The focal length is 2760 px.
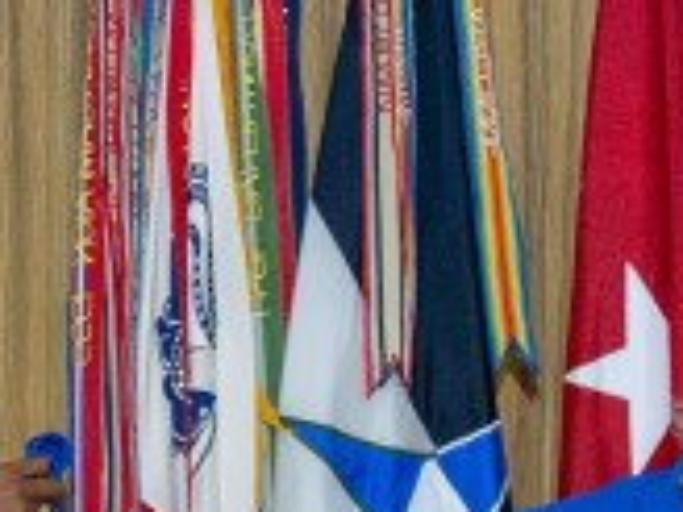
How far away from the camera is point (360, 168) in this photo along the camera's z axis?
3.86m

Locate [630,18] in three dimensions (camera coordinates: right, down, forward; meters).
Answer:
(0.41, -0.33, 3.92)

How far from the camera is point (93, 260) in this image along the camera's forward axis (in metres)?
3.81

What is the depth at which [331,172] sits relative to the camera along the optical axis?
12.7ft

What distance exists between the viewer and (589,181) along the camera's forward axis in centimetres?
391

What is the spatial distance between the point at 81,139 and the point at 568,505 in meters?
1.46

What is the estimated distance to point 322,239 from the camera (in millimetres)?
3847

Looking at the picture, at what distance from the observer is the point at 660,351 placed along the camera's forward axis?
3.85 meters

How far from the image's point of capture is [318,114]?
422 cm

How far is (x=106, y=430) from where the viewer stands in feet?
12.2

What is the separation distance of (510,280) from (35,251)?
788 millimetres

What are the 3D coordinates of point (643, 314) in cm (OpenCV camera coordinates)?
(42, 8, 385)

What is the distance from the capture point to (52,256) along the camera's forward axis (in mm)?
4243

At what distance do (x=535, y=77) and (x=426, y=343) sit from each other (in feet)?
2.05

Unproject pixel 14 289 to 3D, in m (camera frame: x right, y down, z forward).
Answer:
(-0.50, 0.05, 4.24)
